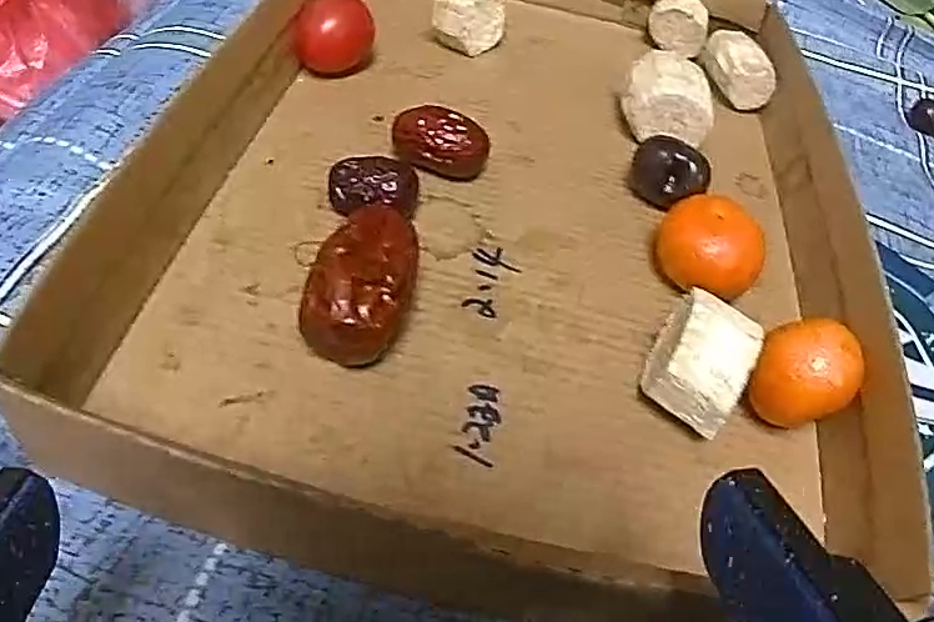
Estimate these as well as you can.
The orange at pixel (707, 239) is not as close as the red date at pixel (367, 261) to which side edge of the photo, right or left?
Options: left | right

left

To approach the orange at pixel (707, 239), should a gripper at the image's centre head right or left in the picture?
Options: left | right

right

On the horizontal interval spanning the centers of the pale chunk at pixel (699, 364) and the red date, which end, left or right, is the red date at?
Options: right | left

left

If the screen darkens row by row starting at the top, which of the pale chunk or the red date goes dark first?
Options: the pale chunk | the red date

the red date

